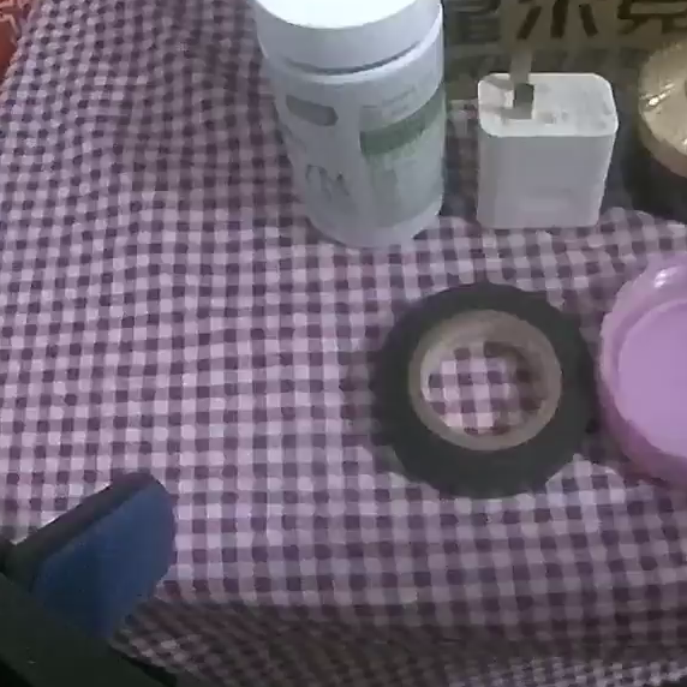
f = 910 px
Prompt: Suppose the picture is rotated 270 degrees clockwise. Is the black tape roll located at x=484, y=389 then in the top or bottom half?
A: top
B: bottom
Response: A: top

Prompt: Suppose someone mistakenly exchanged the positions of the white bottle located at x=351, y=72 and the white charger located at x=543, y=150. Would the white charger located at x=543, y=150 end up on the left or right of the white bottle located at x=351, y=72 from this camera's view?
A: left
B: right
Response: A: left

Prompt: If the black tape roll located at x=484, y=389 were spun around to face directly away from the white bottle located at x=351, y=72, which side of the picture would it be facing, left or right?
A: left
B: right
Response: B: right

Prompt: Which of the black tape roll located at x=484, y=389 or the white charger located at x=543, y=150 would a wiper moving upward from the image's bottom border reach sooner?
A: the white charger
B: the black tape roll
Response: B: the black tape roll

